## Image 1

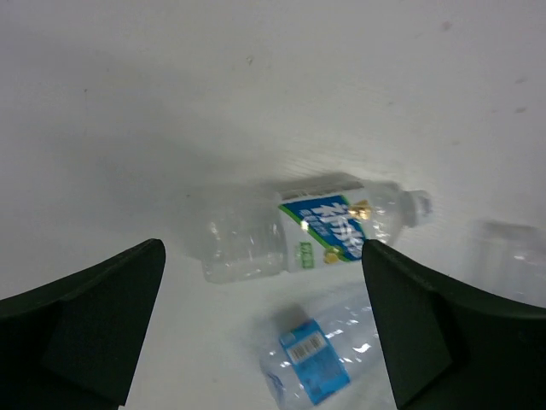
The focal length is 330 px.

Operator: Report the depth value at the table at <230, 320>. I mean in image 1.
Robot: Estimated at 32.3 cm.
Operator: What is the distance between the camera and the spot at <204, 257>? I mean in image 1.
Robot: That's 31.1 cm.
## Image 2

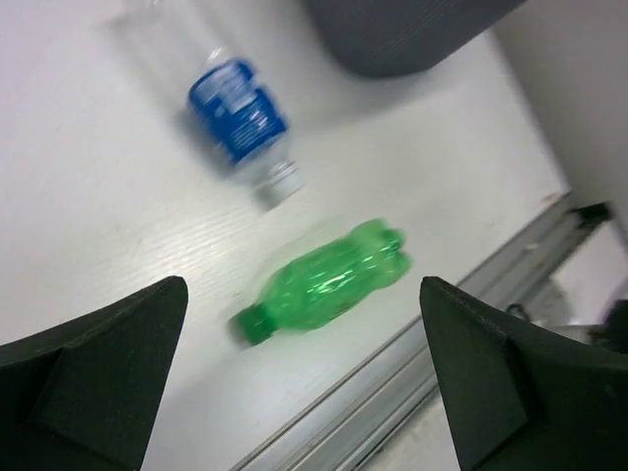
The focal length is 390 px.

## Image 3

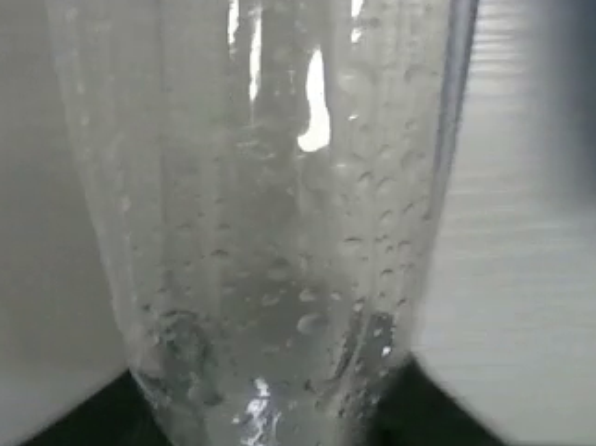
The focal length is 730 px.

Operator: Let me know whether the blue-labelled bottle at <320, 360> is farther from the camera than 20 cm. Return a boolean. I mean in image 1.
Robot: true
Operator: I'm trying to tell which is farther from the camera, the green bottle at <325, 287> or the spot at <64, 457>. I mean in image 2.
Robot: The green bottle at <325, 287> is the more distant one.
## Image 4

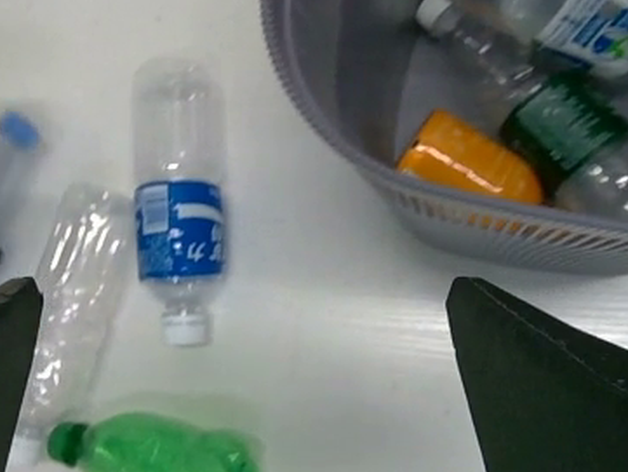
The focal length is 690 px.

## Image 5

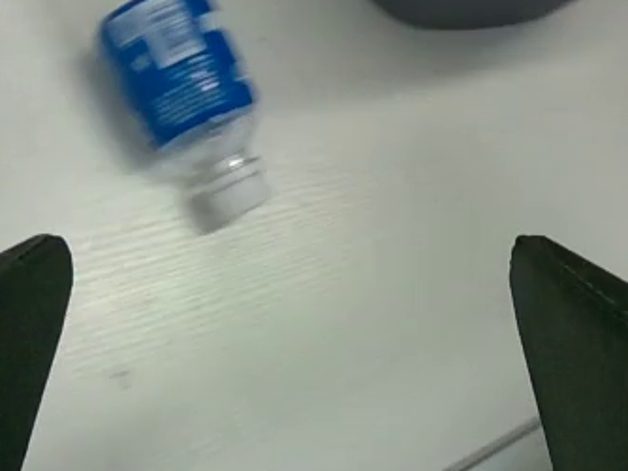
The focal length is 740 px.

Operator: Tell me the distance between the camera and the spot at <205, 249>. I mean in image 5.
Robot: Somewhere near 39.5 cm.
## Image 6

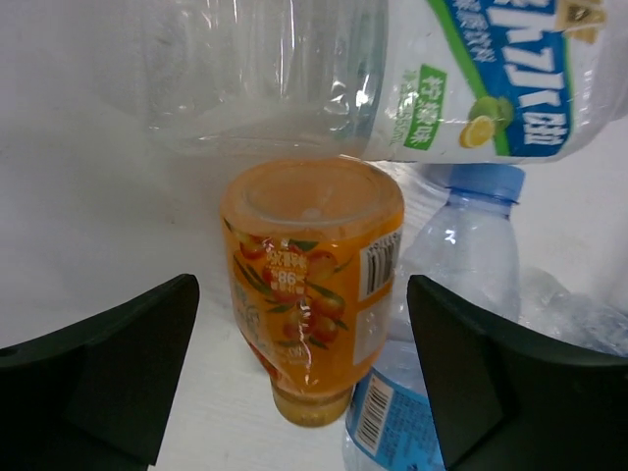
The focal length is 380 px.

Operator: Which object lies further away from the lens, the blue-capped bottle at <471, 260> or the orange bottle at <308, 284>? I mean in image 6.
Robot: I think the blue-capped bottle.
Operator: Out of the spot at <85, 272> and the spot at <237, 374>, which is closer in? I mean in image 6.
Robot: Looks like the spot at <85, 272>.
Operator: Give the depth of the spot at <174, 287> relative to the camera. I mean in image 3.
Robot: Close to 15.2 cm.
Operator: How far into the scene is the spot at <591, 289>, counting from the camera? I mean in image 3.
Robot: Looks like 17.2 cm.
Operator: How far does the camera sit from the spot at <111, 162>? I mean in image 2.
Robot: Looks like 31.1 cm.
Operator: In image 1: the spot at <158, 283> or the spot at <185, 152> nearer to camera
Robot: Going with the spot at <158, 283>.
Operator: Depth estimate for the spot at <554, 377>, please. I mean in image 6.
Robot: The spot at <554, 377> sits about 5.8 cm away.
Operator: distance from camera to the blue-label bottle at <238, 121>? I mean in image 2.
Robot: About 31.3 cm.
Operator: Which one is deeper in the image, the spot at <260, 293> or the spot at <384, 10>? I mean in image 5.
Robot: The more distant is the spot at <384, 10>.
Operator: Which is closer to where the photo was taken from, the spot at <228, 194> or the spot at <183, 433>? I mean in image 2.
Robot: Looks like the spot at <183, 433>.
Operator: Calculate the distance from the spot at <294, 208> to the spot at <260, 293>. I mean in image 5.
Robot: Just about 5.3 cm.
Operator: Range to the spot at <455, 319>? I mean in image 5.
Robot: It's roughly 45.4 cm from the lens.
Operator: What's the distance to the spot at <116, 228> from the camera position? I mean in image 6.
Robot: Approximately 16.3 cm.
